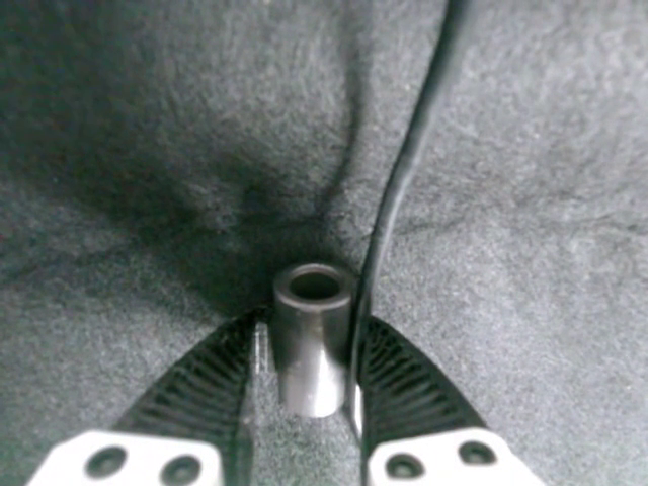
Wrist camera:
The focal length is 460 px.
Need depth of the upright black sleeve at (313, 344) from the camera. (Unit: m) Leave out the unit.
0.110
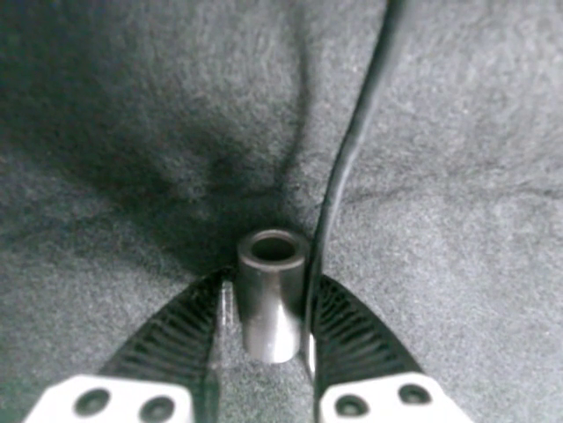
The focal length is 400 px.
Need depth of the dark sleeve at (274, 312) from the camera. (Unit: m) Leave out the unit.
0.113
